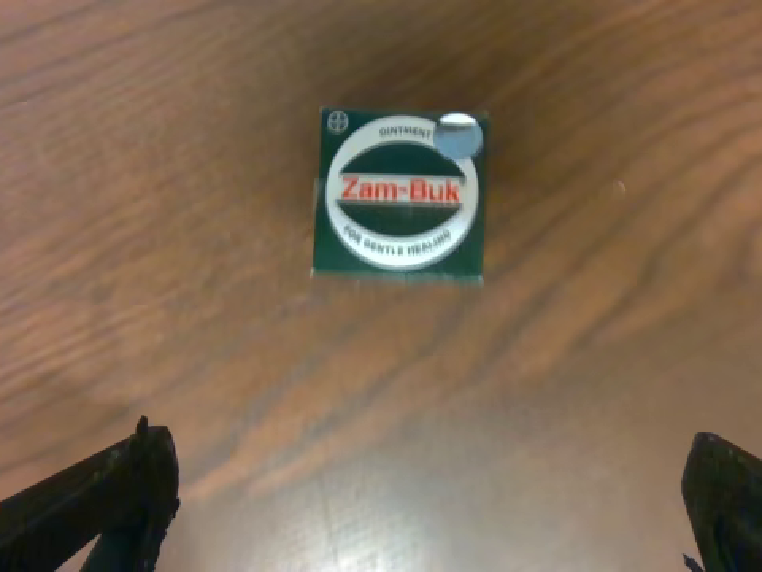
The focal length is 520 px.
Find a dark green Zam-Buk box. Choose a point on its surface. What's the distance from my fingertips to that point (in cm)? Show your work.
Where the fingertips would meet: at (427, 473), depth: about 9.5 cm
Dark green Zam-Buk box: at (399, 193), depth: about 18.7 cm
Forward = object depth - fingertip depth = 18.7 - 9.5 = 9.2 cm
Right of the fingertips: about -1.0 cm
Down from the fingertips: about -6.8 cm
Straight-line distance = sqrt(forward^2 + right^2 + down^2) = sqrt(9.2^2 + (-1.0)^2 + (-6.8)^2) = 11.5 cm
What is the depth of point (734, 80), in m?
0.213
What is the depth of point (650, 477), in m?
0.207
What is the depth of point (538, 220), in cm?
21.2
